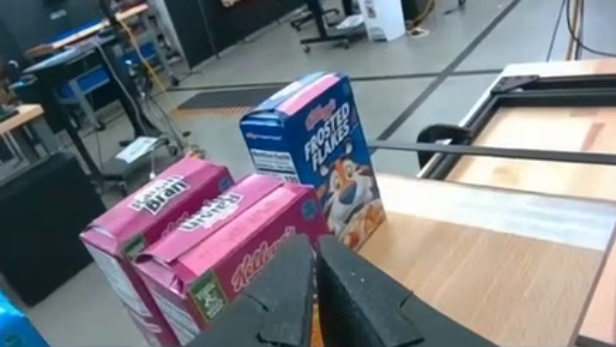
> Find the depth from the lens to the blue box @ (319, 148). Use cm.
~29.6 centimetres
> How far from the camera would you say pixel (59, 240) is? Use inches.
~89.5 inches
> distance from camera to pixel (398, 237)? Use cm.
~34.0 centimetres
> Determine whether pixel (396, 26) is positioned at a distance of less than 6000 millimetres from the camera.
Yes
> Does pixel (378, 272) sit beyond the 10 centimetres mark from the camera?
No
